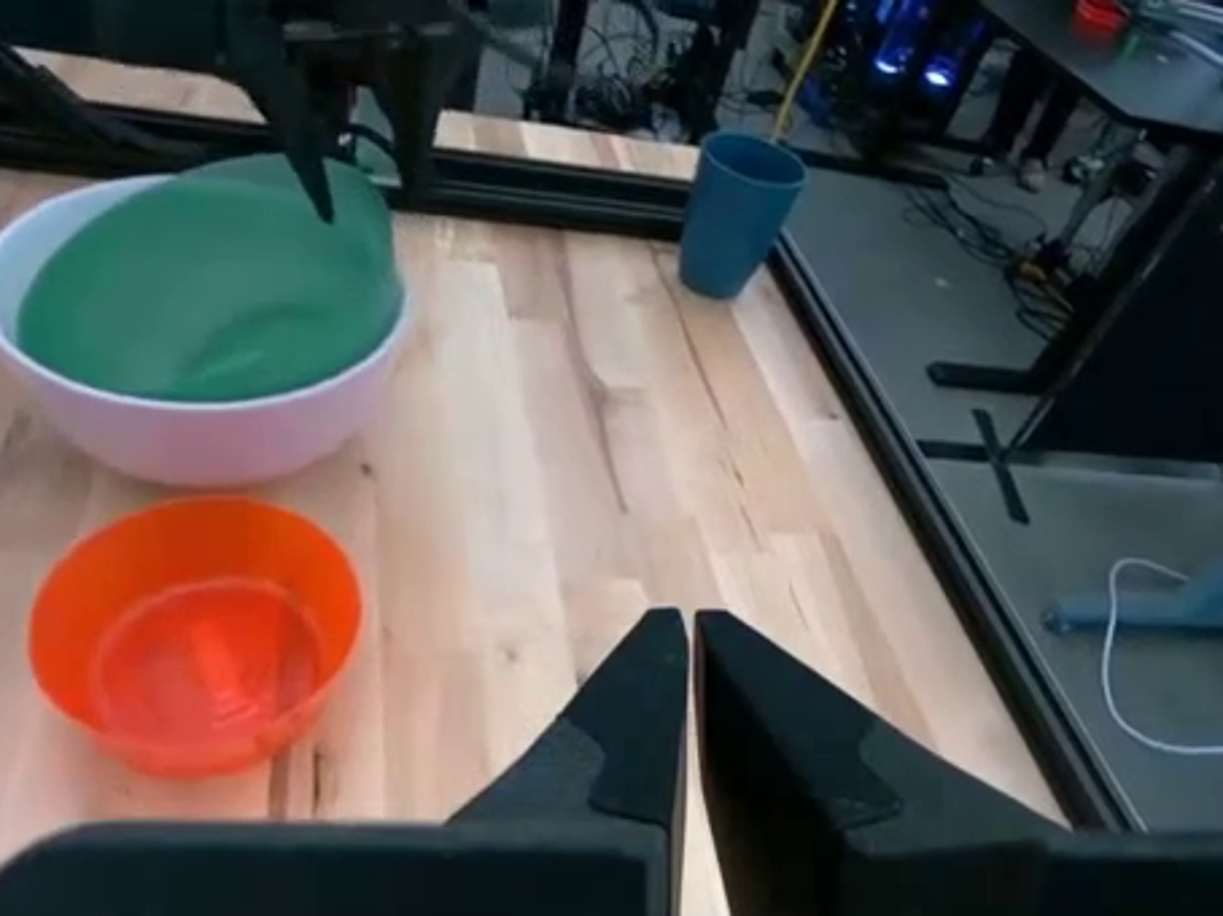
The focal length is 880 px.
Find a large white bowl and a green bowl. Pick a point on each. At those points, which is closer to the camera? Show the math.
Large white bowl: pixel (200, 445), depth ≈ 36.3 cm
Green bowl: pixel (211, 300), depth ≈ 44.4 cm
Comparison: 36.3 < 44.4
Closer to the camera: large white bowl
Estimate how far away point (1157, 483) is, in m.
2.460
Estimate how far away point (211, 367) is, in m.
0.441
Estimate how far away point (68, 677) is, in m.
0.334
